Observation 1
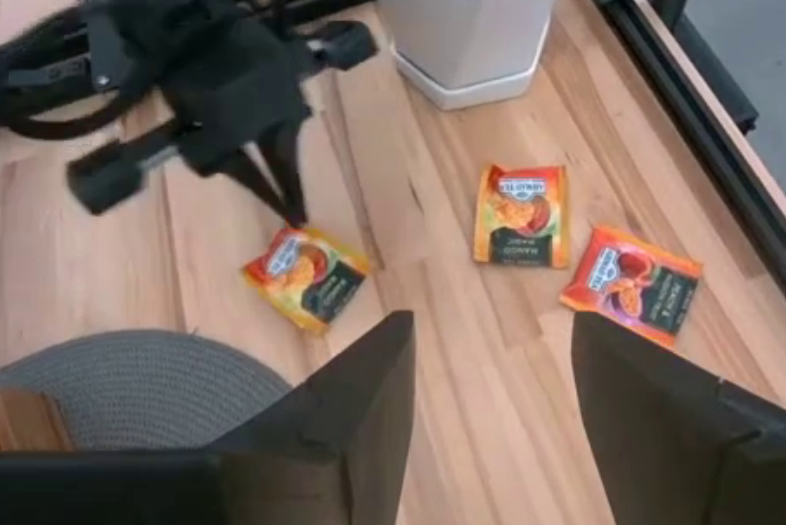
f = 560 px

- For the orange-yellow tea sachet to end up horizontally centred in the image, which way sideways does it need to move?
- left
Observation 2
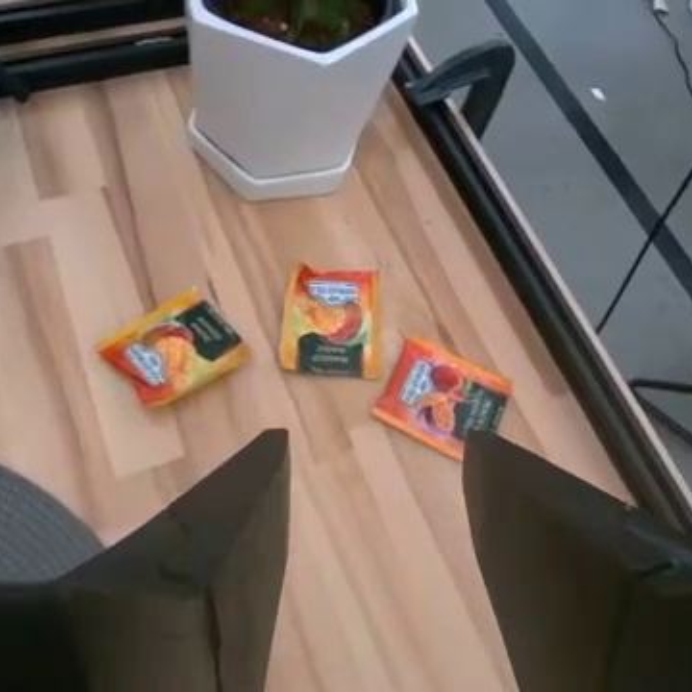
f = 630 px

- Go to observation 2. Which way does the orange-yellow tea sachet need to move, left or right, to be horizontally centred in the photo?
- right
